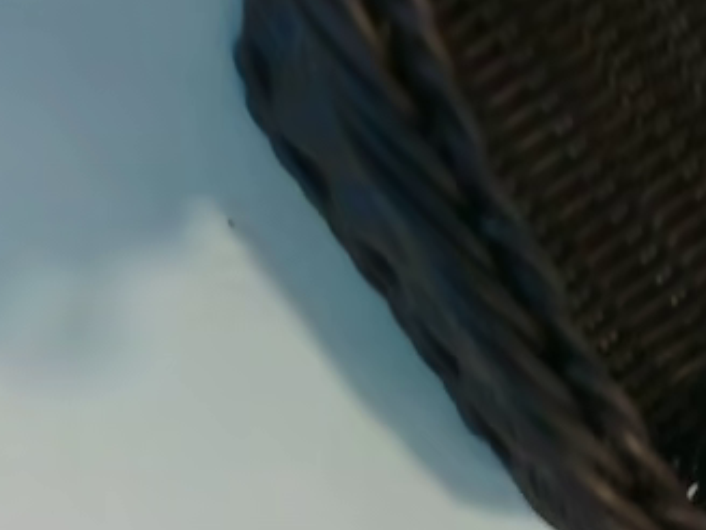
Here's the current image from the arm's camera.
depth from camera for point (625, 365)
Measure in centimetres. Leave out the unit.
29.4
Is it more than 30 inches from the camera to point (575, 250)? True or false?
false
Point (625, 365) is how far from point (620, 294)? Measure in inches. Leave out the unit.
0.7
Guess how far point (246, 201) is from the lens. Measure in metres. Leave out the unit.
0.264
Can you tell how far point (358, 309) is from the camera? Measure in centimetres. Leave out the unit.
27.6
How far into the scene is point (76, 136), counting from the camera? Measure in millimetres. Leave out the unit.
247
